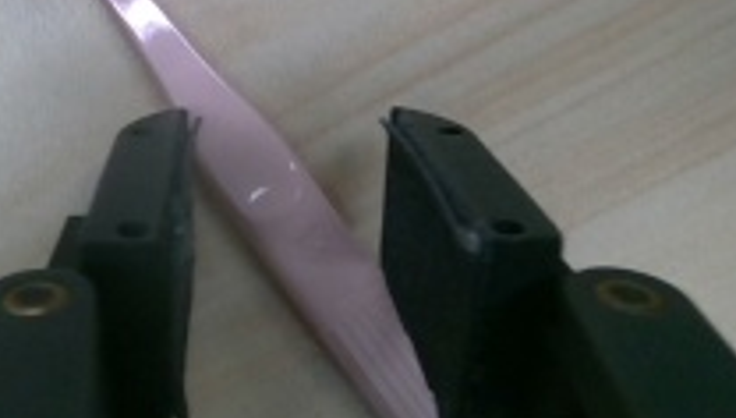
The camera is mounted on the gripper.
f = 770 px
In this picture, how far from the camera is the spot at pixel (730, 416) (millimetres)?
63mm

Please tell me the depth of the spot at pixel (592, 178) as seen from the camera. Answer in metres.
0.131m

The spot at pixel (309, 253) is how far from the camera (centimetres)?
11.7cm

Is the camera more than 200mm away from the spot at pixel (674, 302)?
no

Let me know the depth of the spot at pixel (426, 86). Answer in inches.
4.7in

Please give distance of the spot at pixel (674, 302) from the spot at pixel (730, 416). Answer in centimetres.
1.4cm

